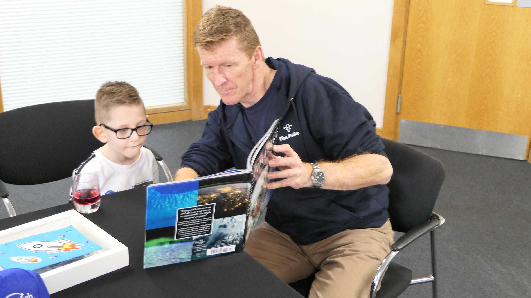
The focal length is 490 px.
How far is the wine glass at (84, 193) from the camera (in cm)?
134.5
